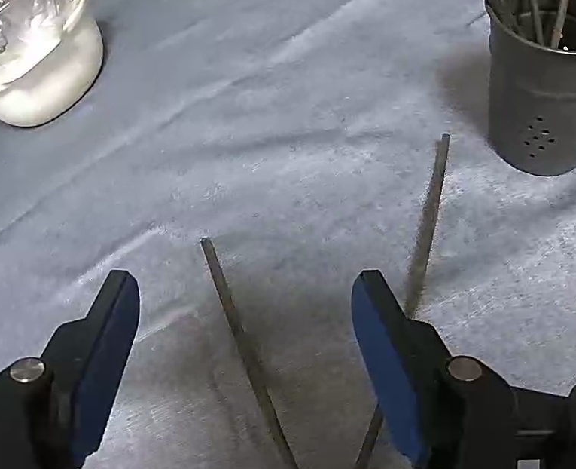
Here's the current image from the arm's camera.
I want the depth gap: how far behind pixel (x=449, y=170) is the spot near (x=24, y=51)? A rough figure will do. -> It's 8 centimeters deeper.
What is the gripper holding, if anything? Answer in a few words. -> Nothing
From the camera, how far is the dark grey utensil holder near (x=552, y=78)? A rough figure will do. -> Close to 19 centimeters.
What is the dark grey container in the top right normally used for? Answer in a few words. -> Holding utensils or sticks upright
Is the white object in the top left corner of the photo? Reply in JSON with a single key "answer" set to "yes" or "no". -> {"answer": "yes"}
